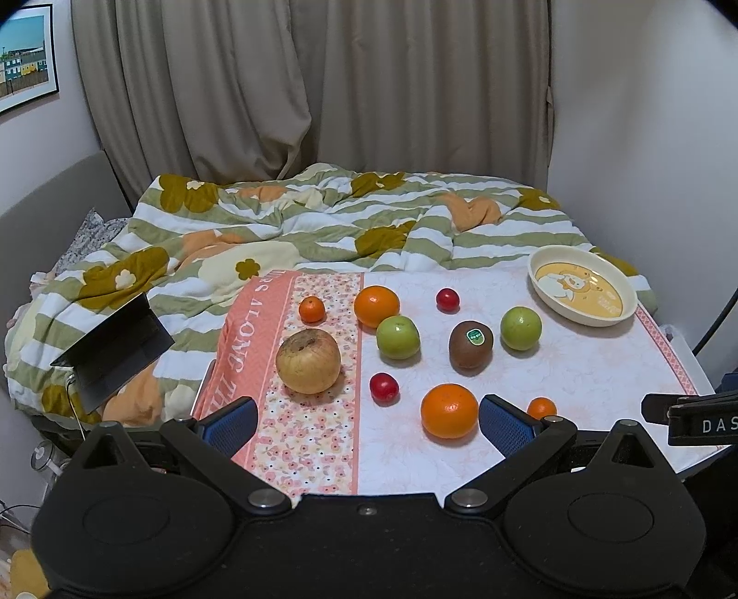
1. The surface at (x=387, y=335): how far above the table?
3.8 centimeters
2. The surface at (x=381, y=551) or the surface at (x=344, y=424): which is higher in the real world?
The surface at (x=381, y=551)
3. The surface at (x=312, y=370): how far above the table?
5.0 centimeters
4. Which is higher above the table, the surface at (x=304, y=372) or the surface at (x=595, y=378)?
The surface at (x=304, y=372)
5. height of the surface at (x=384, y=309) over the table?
3.3 centimeters
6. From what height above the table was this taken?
31.7 centimeters
